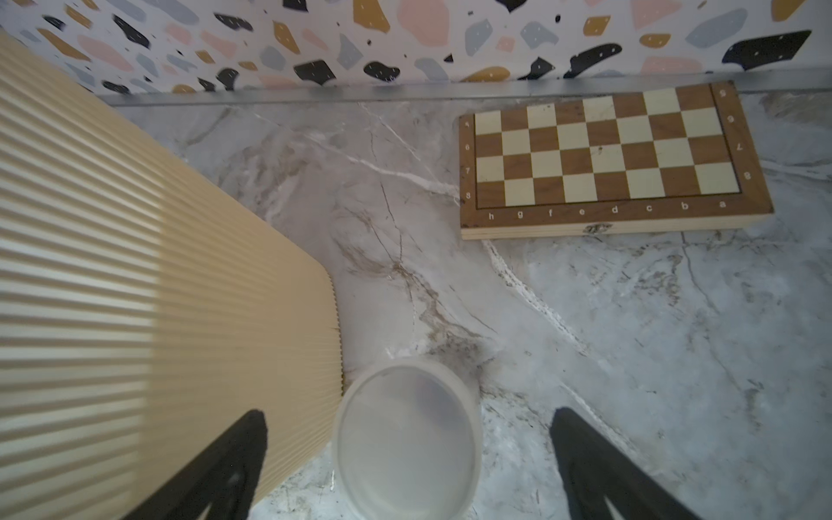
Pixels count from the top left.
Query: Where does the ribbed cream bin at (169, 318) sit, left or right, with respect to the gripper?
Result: left
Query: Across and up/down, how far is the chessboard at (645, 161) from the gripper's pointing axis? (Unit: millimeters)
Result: 203 mm right, 45 mm up
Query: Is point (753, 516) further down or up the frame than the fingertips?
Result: down
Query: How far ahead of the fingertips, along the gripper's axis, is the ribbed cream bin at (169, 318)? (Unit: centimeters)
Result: roughly 3.3 cm
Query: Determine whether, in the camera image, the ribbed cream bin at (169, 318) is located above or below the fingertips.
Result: above
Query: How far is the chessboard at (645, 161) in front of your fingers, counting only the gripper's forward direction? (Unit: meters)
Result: roughly 0.201 m
